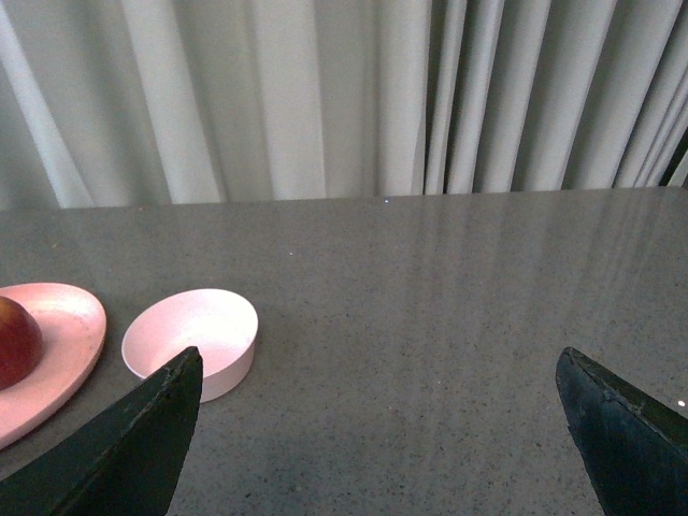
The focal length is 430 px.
Forward gap along the approach axis between gripper tips and the apple?
A) 10.7 centimetres
B) 5.2 centimetres
C) 2.6 centimetres
D) 22.0 centimetres
-> D)
Tell me if the bowl at (x=211, y=319) is further right than the fingers.
A) No
B) Yes
-> A)
I need to line up with the apple. How far sideways?
A) left 29.8 centimetres
B) right 29.8 centimetres
-> A)
Checking: how far is the bowl at (x=211, y=319) from my camera right now?
A) 28.0 centimetres
B) 43.9 centimetres
-> B)
